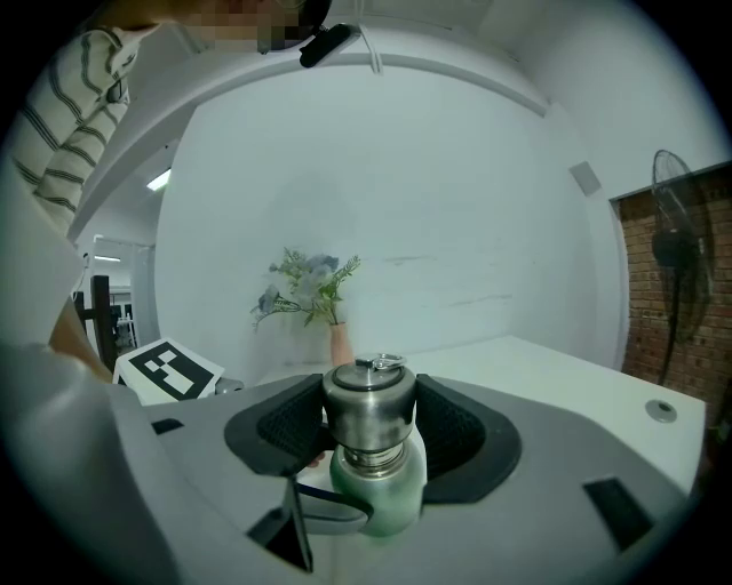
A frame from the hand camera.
Prompt: Report the depth value at the steel lid located at (x=368, y=414). Give it in centimetres. No need to be exact. Leave out the unit.
Response: 8

Prompt: What distance separates point (x=332, y=311) from the camera? Give it in centimetres. No need to be exact. Leave out the unit.
Response: 41

Prompt: How far back from point (x=428, y=367) is point (x=411, y=192) along the optical axis? Give it in centimetres. No need to be exact. Leave out the unit.
Response: 9

Prompt: So how far is point (x=428, y=367) from the steel lid located at (x=368, y=414)? Give it in centimetres. No need to be exact. Leave out the unit.
Response: 38

Prompt: Checking: how far is point (x=422, y=335) from point (x=411, y=192)? Give it in centimetres. No need to be exact. Leave out the unit.
Response: 44

Prompt: Tell me how far it is between point (x=476, y=350) and point (x=332, y=311). Give it in centimetres. No need to be exact. Leave out the unit.
Response: 43

